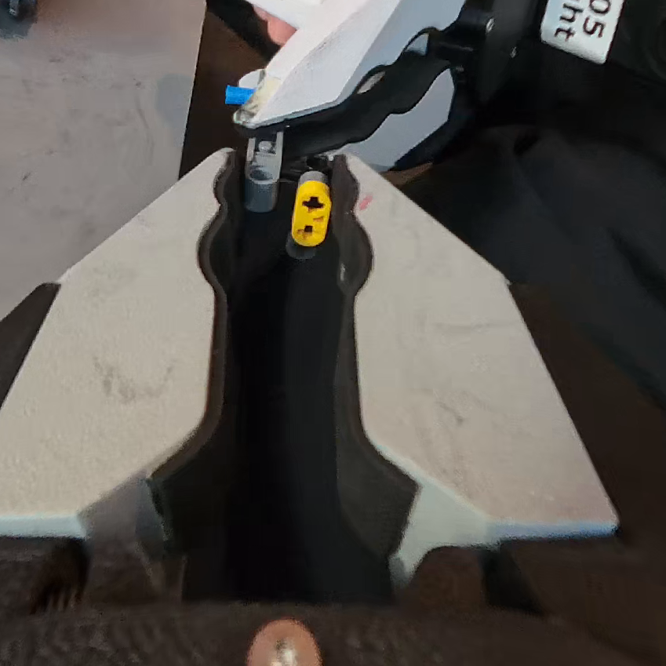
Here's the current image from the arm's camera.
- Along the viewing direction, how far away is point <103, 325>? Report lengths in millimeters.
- 86 mm
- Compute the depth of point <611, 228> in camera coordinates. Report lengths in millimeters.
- 251 mm
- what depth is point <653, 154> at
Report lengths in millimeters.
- 262 mm
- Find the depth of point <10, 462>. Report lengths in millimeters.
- 71 mm
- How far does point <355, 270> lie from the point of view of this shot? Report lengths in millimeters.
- 108 mm
